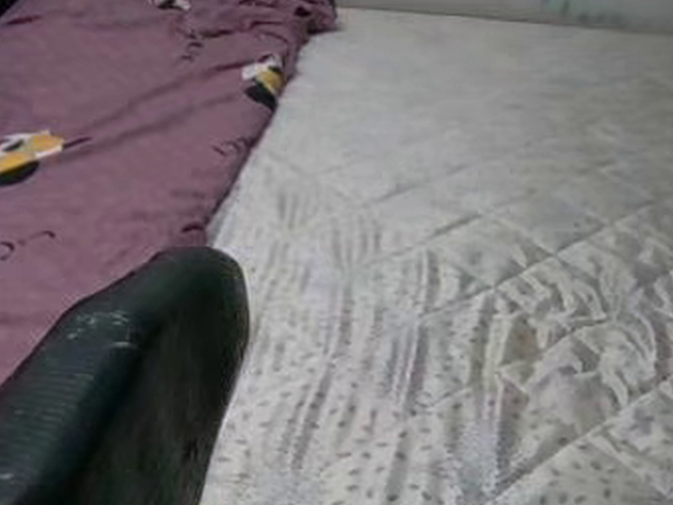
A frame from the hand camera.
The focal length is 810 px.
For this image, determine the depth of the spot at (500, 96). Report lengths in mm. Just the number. 1149
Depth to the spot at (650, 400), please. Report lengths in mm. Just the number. 633
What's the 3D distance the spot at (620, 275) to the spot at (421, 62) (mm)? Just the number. 592
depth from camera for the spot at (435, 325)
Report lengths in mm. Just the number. 719
